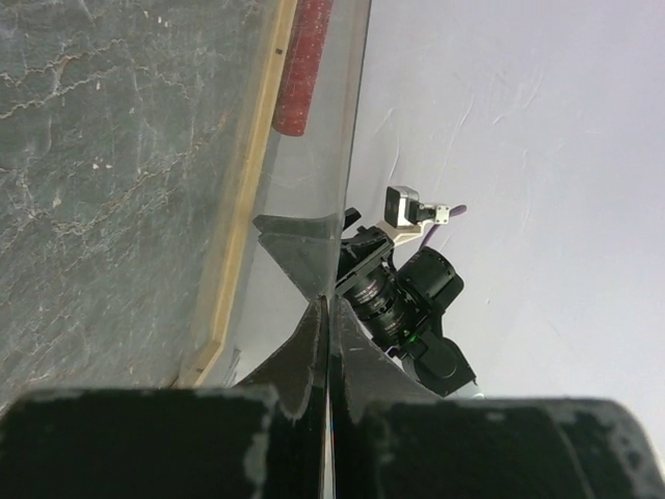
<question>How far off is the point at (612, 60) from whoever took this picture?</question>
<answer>The point at (612, 60) sits about 59.9 centimeters away.</answer>
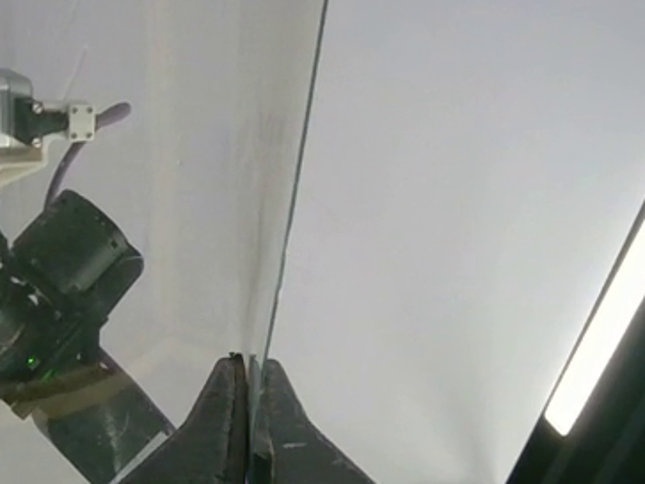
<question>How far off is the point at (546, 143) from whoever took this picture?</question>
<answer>The point at (546, 143) sits about 80.6 centimeters away.</answer>
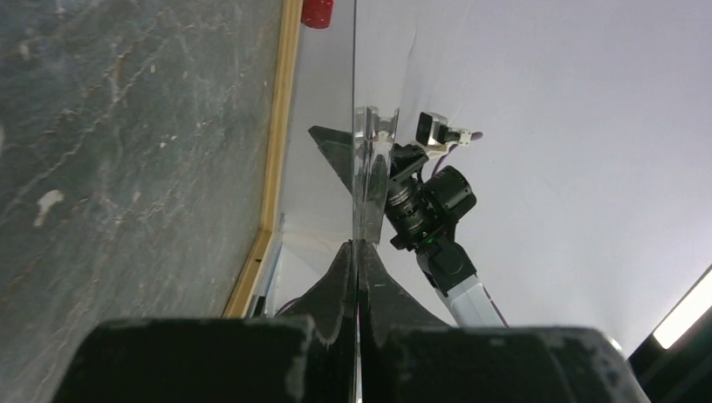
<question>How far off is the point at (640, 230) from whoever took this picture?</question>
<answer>The point at (640, 230) sits about 76.1 centimeters away.</answer>
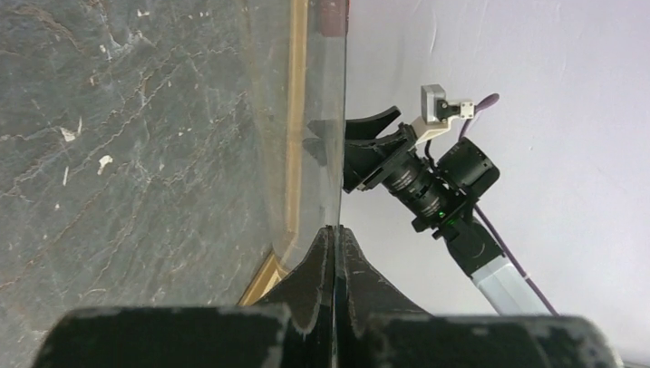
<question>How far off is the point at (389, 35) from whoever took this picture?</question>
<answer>The point at (389, 35) sits about 64.9 centimeters away.</answer>
